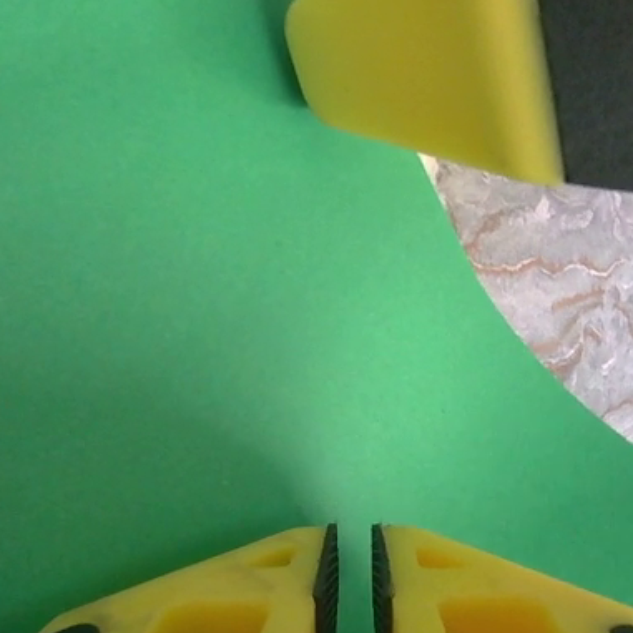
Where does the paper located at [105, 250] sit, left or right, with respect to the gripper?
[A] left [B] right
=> A
